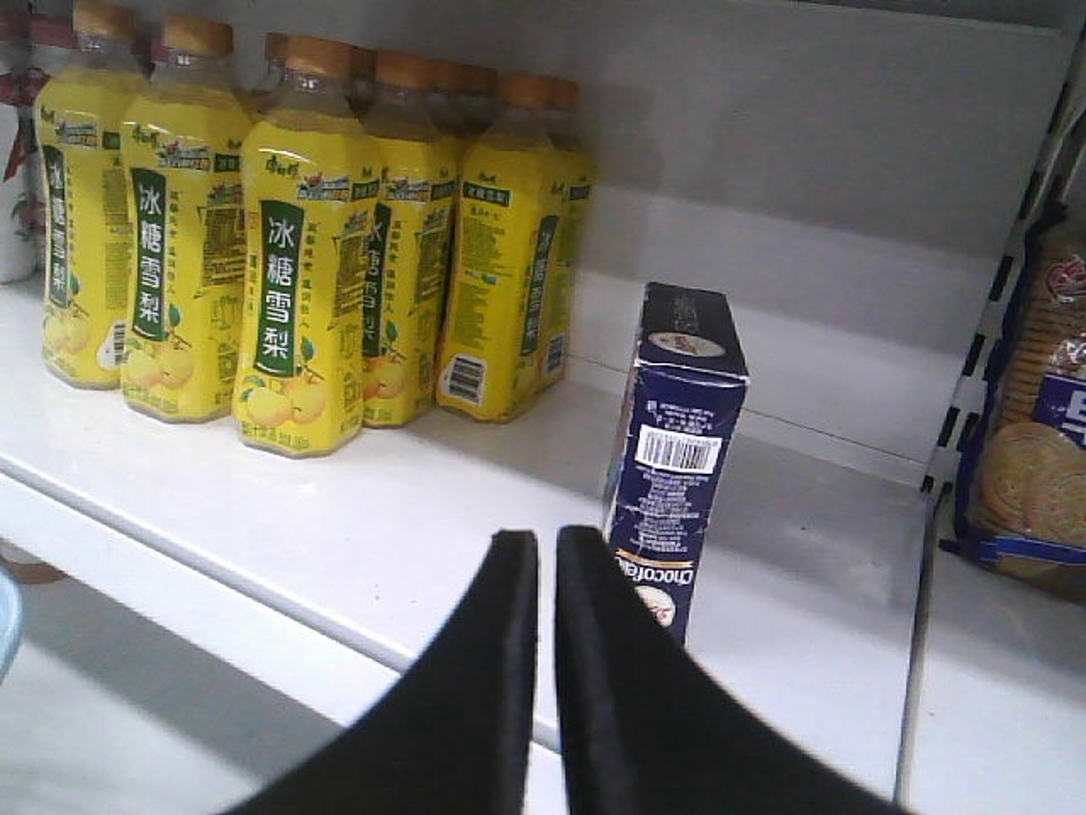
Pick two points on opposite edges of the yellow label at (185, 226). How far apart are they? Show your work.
True span ≈ 17.7 cm
Edges: (185, 89), (185, 420)
Span in pixels = 420 - 89 = 331 px
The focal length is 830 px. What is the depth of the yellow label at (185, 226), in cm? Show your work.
Distance = focal length * true span / span in pixels = 830 * 17.7 / 331 = 44.4 cm
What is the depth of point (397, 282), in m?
0.479
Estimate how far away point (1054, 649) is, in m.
0.390
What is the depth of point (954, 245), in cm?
50.4
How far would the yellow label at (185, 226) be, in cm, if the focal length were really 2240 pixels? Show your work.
Distance = focal length * true span / span in pixels = 2240 * 17.7 / 331 = 119.8 cm
